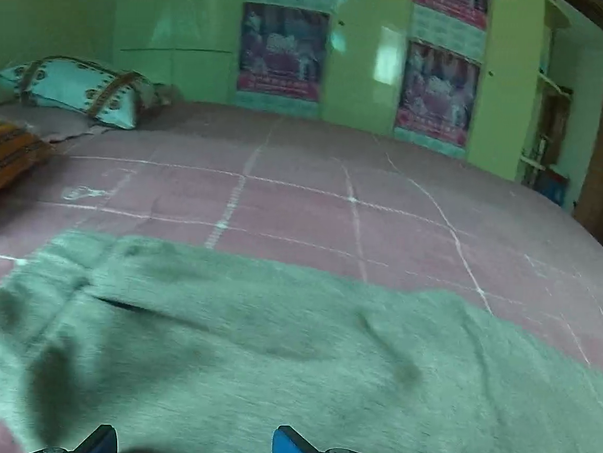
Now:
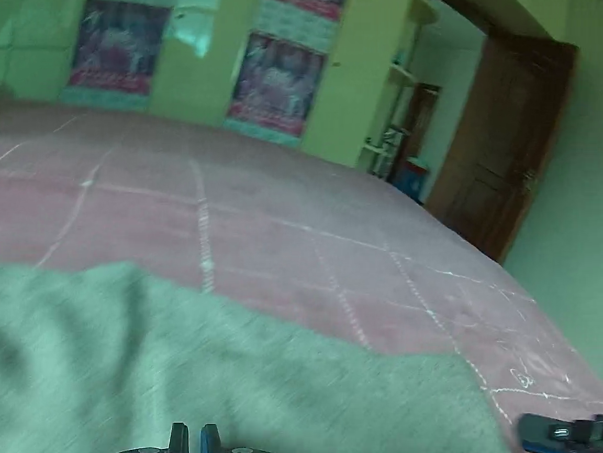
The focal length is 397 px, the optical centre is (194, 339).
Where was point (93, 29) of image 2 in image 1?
[256, 33]
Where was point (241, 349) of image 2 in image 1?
[535, 369]
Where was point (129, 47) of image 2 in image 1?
[294, 53]
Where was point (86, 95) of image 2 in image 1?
[257, 99]
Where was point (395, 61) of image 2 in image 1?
[540, 69]
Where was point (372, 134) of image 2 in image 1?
[526, 145]
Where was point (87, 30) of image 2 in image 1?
[249, 34]
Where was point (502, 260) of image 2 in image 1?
out of view
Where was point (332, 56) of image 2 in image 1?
[485, 65]
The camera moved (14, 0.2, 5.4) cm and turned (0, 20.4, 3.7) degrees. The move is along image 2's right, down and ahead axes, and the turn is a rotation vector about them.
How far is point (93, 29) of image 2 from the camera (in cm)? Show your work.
Same point in image 1: (256, 33)
Lens distortion: too large to triangulate
Depth ≈ 123.2 cm
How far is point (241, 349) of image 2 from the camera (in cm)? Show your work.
Same point in image 1: (535, 369)
Lens distortion: too large to triangulate
Depth ≈ 23.7 cm
